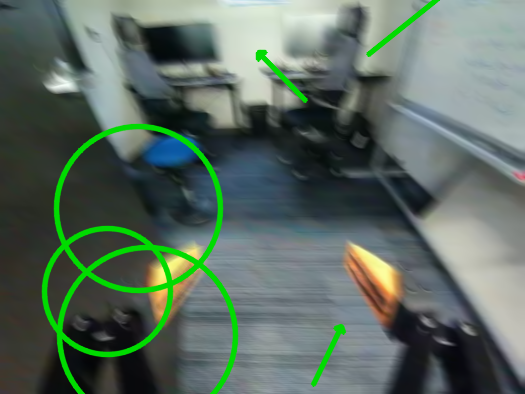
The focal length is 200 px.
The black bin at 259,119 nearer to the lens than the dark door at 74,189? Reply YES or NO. NO.
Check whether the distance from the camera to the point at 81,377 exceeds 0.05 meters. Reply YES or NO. YES.
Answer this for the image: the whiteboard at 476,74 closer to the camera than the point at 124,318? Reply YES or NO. NO.
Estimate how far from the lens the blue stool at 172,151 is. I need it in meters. 1.186 meters.
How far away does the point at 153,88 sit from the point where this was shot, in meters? 1.759 meters.
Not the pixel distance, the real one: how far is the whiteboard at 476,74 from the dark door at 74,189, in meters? 1.511 meters.
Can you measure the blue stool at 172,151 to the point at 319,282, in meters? 1.160 meters.
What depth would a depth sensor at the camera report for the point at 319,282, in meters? 1.094 meters.
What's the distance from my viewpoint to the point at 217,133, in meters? 3.005 meters.
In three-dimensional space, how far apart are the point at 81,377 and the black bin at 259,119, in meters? 2.893 meters.
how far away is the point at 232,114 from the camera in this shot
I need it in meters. 2.906 meters.
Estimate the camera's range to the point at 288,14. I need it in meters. 2.169 meters.
